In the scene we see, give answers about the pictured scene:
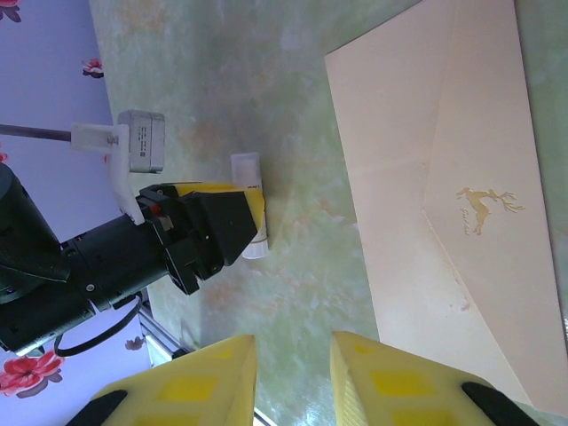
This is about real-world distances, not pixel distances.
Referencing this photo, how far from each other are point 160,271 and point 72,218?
1.759 ft

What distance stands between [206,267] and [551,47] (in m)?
0.234

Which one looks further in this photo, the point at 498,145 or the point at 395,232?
the point at 395,232

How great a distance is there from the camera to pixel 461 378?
0.065 meters

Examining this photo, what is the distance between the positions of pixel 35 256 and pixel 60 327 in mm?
63

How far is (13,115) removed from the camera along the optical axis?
601 millimetres

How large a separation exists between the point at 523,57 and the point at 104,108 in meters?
0.733

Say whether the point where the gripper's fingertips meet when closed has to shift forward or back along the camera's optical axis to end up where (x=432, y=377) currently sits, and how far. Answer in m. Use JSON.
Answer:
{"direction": "back", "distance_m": 0.027}

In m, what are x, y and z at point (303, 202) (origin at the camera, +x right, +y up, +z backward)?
(0.014, 0.009, -0.284)

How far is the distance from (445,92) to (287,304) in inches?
9.08

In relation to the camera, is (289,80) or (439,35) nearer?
(439,35)

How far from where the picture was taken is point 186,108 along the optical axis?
0.399m

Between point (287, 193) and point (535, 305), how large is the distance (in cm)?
18.8

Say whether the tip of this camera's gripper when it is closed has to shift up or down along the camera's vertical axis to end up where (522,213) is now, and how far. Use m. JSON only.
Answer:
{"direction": "up", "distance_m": 0.037}

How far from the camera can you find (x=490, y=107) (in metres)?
0.166

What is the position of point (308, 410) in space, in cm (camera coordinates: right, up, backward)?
(2.2, -19.8, -34.4)

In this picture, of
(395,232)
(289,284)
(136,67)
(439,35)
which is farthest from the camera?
(136,67)

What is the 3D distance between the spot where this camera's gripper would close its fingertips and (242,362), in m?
0.022

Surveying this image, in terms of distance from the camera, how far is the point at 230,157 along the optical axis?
1.156 ft

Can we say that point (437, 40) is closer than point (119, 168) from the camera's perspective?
Yes

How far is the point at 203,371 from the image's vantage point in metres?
0.072

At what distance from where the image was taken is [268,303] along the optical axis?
35.7cm

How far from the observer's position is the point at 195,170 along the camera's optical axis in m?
0.415

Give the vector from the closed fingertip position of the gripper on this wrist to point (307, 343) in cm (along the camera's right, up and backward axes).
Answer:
(1.8, -8.4, -22.8)

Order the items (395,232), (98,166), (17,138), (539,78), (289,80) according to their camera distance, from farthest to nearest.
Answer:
(98,166), (17,138), (289,80), (395,232), (539,78)

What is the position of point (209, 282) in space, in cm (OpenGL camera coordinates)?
(-10.1, -9.1, -45.5)

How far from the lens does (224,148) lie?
358 mm
